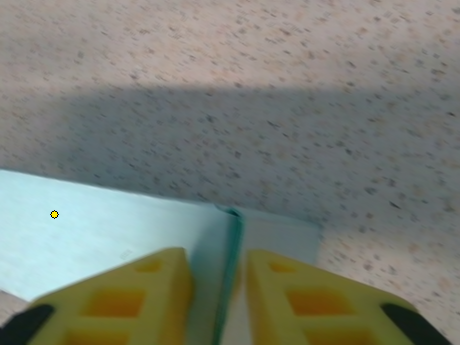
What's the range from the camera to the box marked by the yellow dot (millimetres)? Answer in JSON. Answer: {"result_mm": 119}
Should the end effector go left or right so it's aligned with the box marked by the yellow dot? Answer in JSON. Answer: {"result": "left"}
